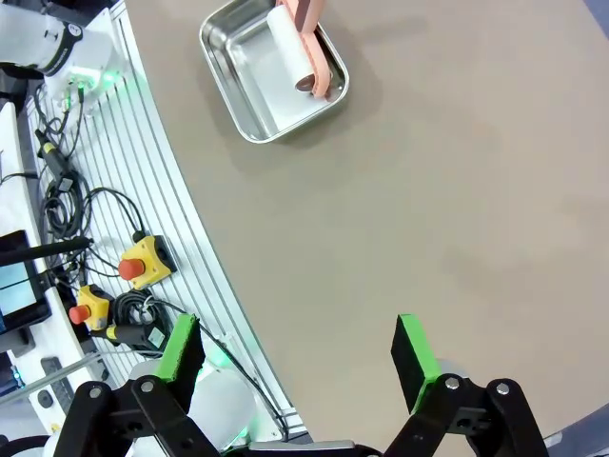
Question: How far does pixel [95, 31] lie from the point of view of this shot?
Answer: I'd say 59.0 cm.

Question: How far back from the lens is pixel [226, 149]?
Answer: It's roughly 41.8 cm from the lens.

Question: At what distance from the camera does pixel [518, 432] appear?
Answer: That's 6.8 cm.

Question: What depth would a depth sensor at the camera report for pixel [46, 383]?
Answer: 55.9 cm or so.

